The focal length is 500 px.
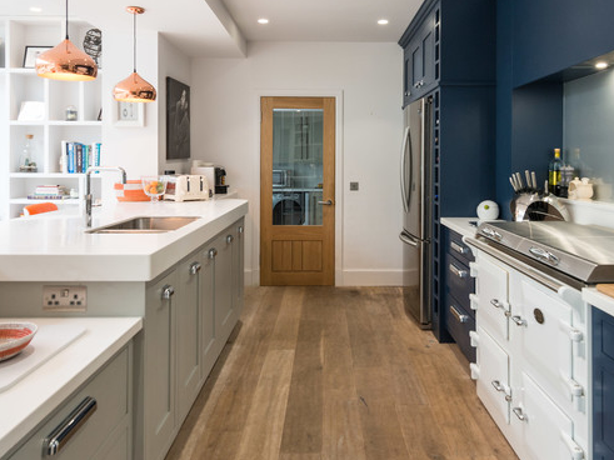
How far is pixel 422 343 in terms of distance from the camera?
377cm

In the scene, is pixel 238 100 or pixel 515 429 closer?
pixel 515 429

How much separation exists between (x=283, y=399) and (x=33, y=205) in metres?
2.26

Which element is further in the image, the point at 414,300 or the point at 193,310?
the point at 414,300

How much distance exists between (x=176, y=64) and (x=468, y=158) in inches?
114

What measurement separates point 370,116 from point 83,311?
13.1 ft

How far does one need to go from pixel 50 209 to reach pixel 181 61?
200 centimetres

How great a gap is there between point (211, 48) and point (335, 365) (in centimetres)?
319

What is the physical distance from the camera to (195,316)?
2.64m

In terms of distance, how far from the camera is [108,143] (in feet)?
14.2

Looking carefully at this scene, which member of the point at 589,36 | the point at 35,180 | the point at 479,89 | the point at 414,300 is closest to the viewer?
the point at 589,36

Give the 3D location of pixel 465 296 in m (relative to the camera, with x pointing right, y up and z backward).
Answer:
(1.01, -0.41, -3.23)

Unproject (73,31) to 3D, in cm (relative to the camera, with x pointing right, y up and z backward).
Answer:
(-229, 196, -484)

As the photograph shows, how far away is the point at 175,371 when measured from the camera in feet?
7.53

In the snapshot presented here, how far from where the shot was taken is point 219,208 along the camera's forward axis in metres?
3.67

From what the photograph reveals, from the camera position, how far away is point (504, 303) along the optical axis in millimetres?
2314

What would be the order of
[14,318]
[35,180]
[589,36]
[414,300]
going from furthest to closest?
[35,180]
[414,300]
[589,36]
[14,318]

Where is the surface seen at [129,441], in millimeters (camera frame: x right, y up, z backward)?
(-600, -707, -1847)

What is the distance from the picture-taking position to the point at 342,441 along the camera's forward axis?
2487mm

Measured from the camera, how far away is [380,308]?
15.3ft

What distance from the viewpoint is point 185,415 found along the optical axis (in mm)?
2560

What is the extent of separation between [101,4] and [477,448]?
141 inches

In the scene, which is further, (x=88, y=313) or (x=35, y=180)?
(x=35, y=180)
